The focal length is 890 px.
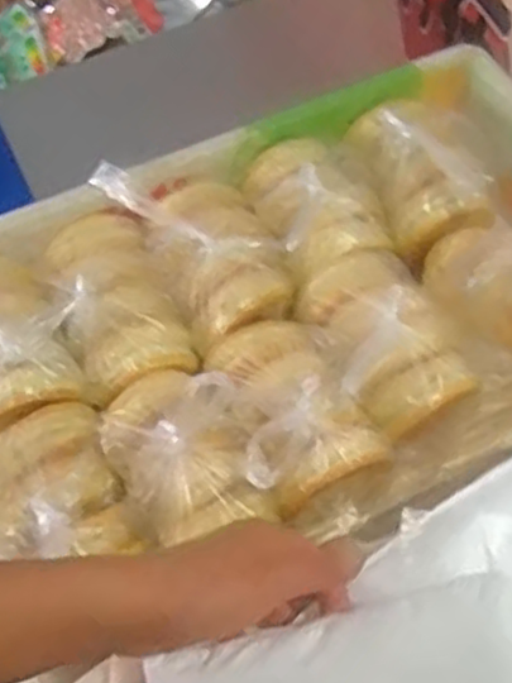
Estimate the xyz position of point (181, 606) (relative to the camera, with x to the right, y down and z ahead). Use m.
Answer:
(-0.038, 0.136, 0.459)

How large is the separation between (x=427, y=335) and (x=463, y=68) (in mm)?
293

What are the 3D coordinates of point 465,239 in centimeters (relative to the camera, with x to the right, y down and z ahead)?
(18.7, -9.1, 79.2)

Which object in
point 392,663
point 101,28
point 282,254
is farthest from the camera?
point 101,28

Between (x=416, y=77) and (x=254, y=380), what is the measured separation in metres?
0.361

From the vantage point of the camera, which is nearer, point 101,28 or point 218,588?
point 218,588

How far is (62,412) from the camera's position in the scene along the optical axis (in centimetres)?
71.4

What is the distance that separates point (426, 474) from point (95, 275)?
333 millimetres

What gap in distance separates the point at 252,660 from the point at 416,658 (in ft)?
0.282

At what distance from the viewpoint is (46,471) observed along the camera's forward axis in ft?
2.231

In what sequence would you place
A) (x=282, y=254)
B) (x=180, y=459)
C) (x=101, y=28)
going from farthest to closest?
(x=101, y=28)
(x=282, y=254)
(x=180, y=459)

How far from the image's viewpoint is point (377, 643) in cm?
45.5

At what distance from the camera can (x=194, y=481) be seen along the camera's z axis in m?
0.666

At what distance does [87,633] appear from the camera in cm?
45.2

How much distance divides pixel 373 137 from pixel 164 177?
199 mm

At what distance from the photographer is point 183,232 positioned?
2.585 ft

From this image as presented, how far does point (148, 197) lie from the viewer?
0.805 m

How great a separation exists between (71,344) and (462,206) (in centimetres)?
35.8

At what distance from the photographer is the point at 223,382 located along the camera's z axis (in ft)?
1.929

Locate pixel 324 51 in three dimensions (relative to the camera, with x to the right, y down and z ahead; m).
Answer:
(0.095, -0.404, 1.228)

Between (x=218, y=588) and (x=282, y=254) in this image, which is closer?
(x=218, y=588)

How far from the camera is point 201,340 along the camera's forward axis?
0.753m

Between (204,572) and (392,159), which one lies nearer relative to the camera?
(204,572)
